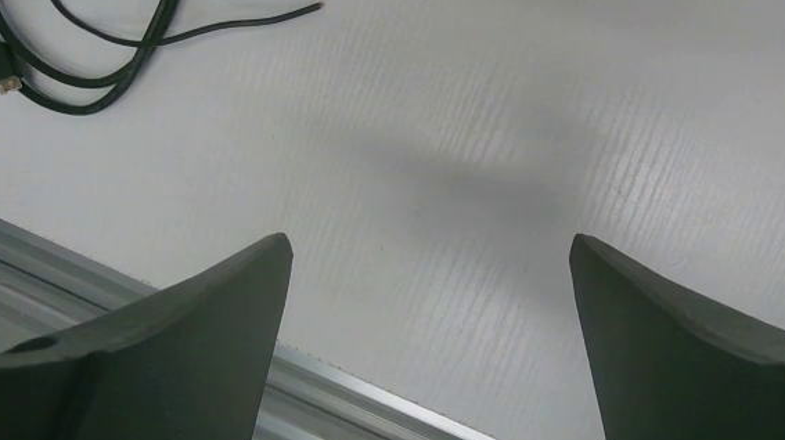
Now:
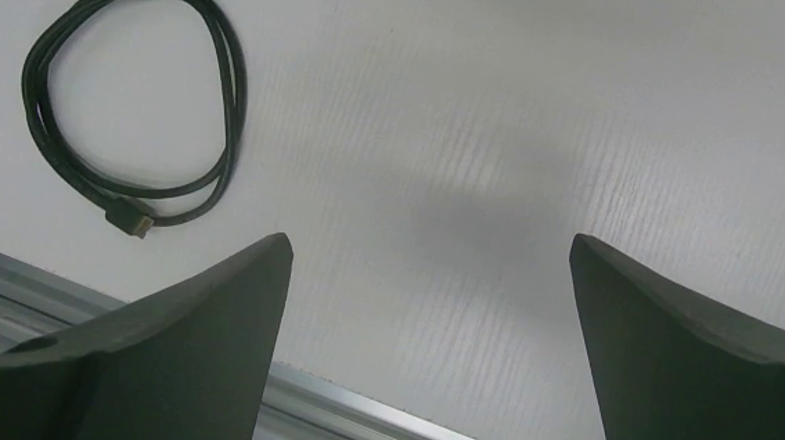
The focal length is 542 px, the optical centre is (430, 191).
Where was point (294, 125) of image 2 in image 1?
[308, 94]
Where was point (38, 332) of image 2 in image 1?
[36, 302]
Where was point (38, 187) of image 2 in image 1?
[34, 150]
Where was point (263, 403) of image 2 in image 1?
[265, 390]
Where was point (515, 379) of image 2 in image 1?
[536, 377]
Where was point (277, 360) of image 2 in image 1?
[284, 343]
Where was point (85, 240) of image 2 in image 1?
[83, 208]
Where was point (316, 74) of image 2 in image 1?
[333, 39]
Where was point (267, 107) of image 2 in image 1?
[280, 73]
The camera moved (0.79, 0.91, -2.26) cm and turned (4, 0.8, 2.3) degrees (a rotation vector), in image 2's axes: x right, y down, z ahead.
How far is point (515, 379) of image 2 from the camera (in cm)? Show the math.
Match in image 1: (536, 377)
Lens distortion: small
With the camera's turn undone = (536, 377) rotated by (-4, -0.8, -2.3) degrees = (539, 415)
Disparity in y = 415 − 379 = 36 px
Pixels from centre = 415 − 191 = 224 px
Depth = (focal length × move down − pixels from centre × move ahead) ÷ disparity = (542 × 0.91 − 224 × (-2.26)) ÷ 36 = (493.22 − (-506.24)) ÷ 36 = 999.46 ÷ 36 = 27.8 cm
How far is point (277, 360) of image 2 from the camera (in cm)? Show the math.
Match in image 1: (284, 343)
Lens distortion: small
With the camera's turn undone = (284, 343) rotated by (-4, -0.8, -2.3) degrees = (280, 391)
Disparity in y = 391 − 360 = 31 px
Pixels from centre = 391 − 191 = 200 px
Depth = (focal length × move down − pixels from centre × move ahead) ÷ disparity = (542 × 0.91 − 200 × (-2.26)) ÷ 31 = (493.22 − (-452)) ÷ 31 = 945.22 ÷ 31 = 30.5 cm
